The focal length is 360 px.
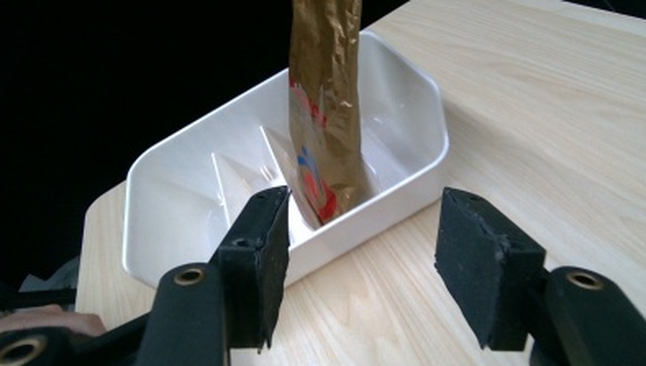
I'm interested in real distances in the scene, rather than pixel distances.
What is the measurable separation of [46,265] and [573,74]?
1.530 m

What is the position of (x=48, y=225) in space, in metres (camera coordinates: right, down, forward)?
(-0.872, 0.136, 1.137)

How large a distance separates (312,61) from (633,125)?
0.783ft

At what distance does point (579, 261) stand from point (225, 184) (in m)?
0.263

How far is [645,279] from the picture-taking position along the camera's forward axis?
195 millimetres

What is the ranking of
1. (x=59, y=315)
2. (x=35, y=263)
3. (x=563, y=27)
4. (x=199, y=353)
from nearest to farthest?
1. (x=199, y=353)
2. (x=59, y=315)
3. (x=563, y=27)
4. (x=35, y=263)

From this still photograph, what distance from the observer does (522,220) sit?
0.798ft

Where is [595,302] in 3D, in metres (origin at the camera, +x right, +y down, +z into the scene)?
(0.047, 0.020, 0.059)

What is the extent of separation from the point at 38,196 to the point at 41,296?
0.366 m

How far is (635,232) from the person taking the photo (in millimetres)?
212

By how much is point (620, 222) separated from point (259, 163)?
0.286 m

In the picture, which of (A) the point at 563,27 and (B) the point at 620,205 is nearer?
(B) the point at 620,205

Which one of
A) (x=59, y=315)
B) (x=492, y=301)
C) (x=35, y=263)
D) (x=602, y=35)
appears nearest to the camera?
(x=492, y=301)

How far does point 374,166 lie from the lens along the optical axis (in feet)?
1.080

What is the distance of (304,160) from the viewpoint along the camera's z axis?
290mm

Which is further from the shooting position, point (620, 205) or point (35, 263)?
point (35, 263)

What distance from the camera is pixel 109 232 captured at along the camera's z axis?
1.396 feet

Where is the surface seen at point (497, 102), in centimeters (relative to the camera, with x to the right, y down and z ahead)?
(15.9, -7.3, 32.1)

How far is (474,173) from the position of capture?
283 millimetres

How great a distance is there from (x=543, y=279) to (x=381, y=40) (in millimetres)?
254

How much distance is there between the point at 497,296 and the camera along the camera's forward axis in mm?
72

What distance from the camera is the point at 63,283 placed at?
1.366 meters

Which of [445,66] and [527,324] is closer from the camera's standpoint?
[527,324]
